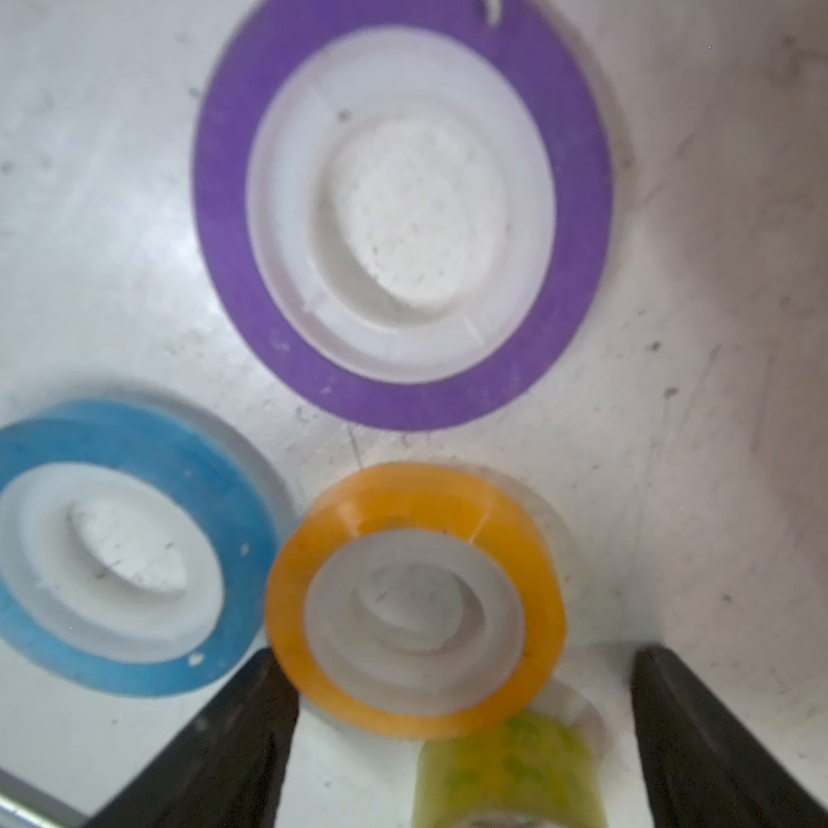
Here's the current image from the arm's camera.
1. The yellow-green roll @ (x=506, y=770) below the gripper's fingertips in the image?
yes
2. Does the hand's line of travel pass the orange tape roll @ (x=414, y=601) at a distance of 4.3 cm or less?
yes
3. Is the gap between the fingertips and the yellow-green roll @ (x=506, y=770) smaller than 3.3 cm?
yes
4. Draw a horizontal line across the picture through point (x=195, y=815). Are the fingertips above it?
yes
